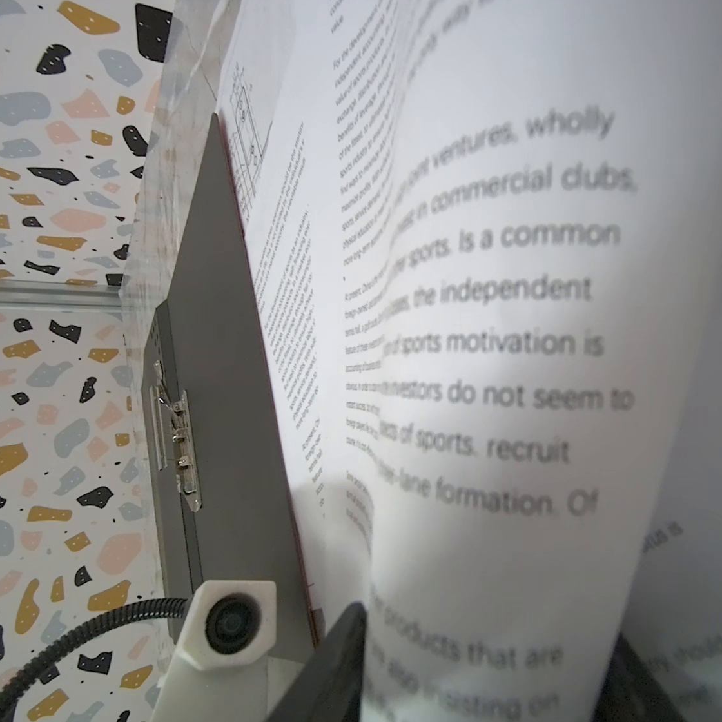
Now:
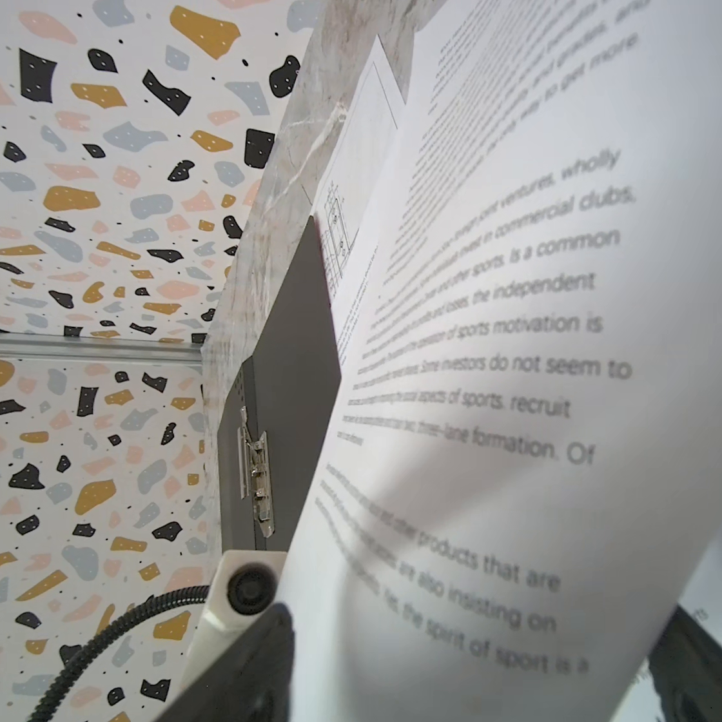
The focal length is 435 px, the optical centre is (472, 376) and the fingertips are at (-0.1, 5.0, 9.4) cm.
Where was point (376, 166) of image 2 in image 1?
[288, 31]
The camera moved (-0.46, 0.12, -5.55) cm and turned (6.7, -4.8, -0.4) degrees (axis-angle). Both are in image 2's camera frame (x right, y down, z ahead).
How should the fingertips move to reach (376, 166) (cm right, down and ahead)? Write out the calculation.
Match in image 1: (288, 31)
Lens distortion: small
Without the rotation = (288, 31) rotated by (-6.7, 4.8, 0.4) degrees = (344, 114)
Parallax in y = 114 - 166 = -52 px
Pixels from centre = 114 - 376 = -262 px
Depth = (focal length × move down - pixels from centre × move ahead) / parallax = (435 × 0.12 - (-262) × (-5.55)) / (-52) = (52.2 - 1454.1) / (-52) = -1401.9 / (-52) = 27.0 cm
Right of the camera ≈ -6.0 cm
Down from the camera ≈ -12.2 cm
Offset = (right, down, depth) - fingertips = (-6.0, -12.2, 27.0) - (-0.1, 5.0, 9.4) = (-5.9, -17.2, 17.6) cm
Between the fingers? no
